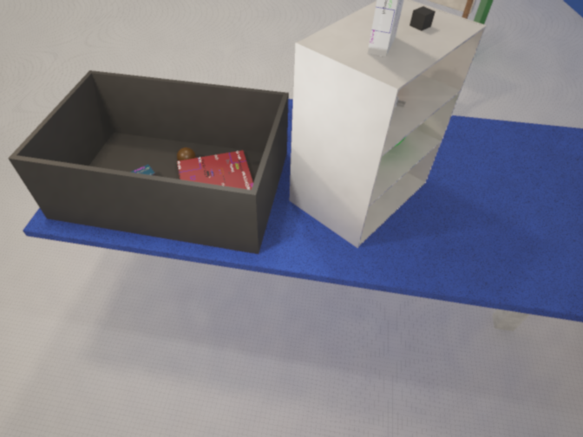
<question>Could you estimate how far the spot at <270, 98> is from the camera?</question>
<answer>The spot at <270, 98> is at a depth of 1.16 m.</answer>
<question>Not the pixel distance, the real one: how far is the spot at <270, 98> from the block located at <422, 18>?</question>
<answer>A string stretched from the spot at <270, 98> to the block located at <422, 18> would measure 0.45 m.</answer>
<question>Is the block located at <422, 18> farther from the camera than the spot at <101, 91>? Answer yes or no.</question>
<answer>No.</answer>
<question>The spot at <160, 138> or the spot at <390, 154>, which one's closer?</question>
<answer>Between the spot at <390, 154> and the spot at <160, 138>, the one more in the foreground is the spot at <390, 154>.</answer>
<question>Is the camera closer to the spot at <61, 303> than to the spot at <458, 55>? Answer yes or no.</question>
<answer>No.</answer>
